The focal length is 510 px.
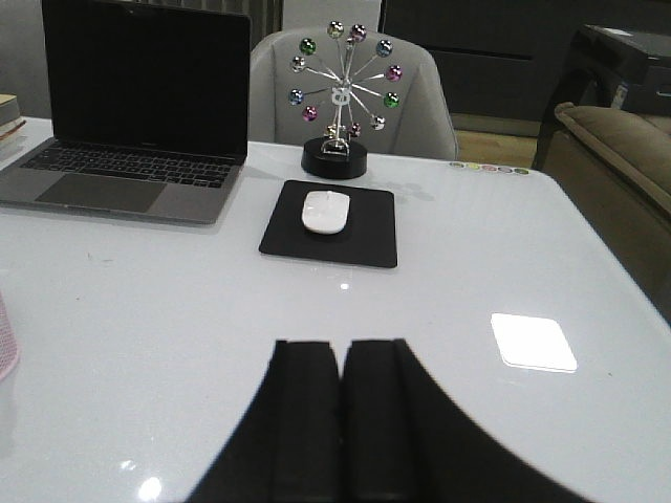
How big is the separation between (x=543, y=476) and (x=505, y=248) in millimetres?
622

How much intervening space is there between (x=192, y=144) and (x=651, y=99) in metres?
1.492

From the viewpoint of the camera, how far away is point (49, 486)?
340mm

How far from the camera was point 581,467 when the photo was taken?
39.0 centimetres

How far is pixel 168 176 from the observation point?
2.380ft

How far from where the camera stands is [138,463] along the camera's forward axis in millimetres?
360

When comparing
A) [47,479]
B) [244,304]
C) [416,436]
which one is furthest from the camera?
[244,304]

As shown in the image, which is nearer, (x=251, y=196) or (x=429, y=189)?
(x=251, y=196)

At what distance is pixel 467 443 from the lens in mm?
77

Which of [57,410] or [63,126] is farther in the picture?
[63,126]

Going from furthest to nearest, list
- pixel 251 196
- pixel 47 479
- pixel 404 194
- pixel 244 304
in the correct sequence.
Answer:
1. pixel 404 194
2. pixel 251 196
3. pixel 244 304
4. pixel 47 479

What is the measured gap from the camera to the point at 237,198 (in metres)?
0.711

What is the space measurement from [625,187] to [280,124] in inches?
33.33

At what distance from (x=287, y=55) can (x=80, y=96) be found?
1.349 feet

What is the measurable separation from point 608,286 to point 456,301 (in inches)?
7.70

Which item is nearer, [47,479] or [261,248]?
[47,479]

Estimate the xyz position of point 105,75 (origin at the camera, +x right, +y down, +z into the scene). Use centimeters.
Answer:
(-33.6, -24.2, 77.1)

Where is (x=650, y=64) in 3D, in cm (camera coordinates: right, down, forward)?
(96.6, -53.2, 158.0)

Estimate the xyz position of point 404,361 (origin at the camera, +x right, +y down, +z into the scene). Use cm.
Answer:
(1.4, 2.4, 10.4)

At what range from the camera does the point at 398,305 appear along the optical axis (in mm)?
537

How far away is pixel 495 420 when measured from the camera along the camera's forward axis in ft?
1.378

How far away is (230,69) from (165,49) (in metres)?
0.096

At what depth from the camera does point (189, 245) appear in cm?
59.8
